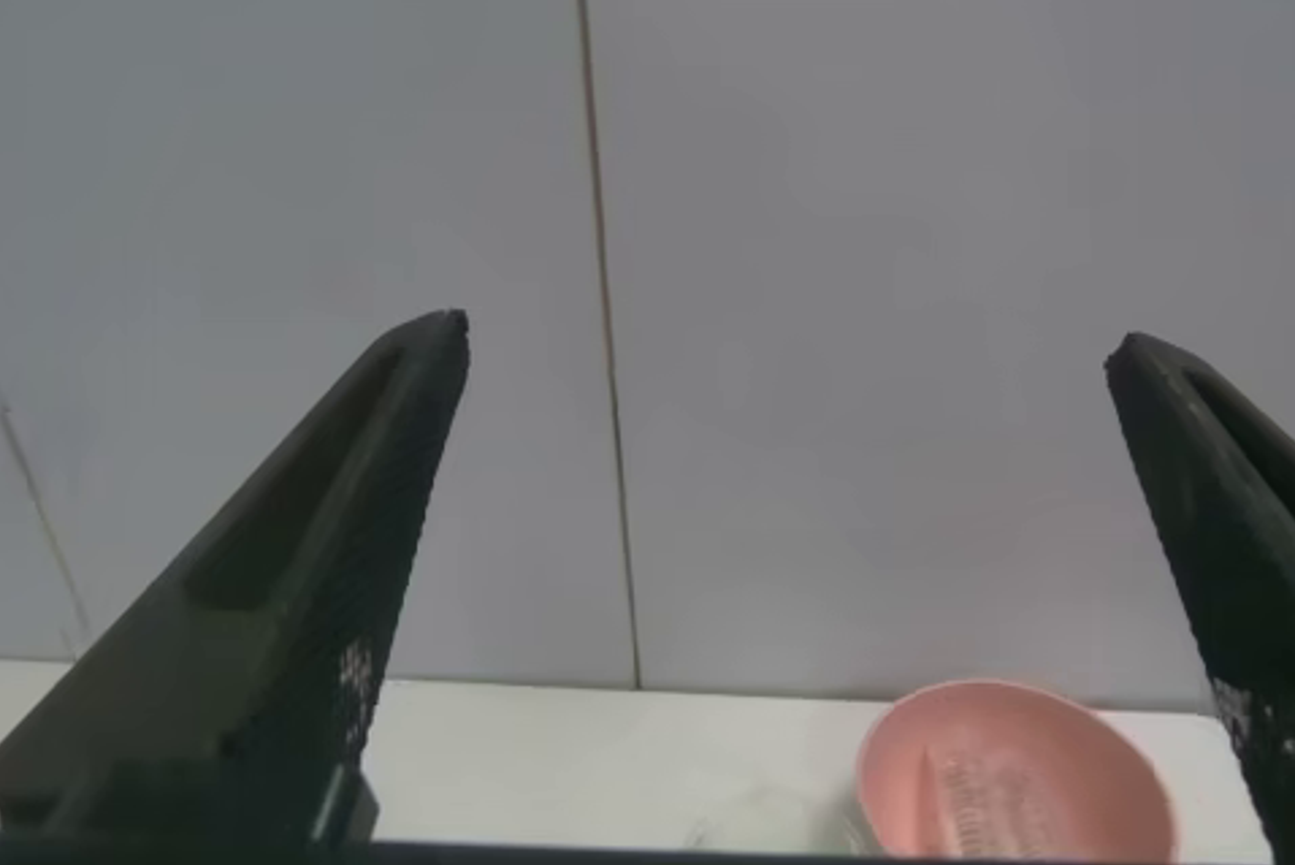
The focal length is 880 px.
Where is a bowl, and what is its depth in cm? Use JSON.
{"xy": [1006, 774], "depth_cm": 48.8}
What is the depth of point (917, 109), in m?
0.429
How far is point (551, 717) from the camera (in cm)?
58.3
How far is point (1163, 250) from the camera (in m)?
0.450
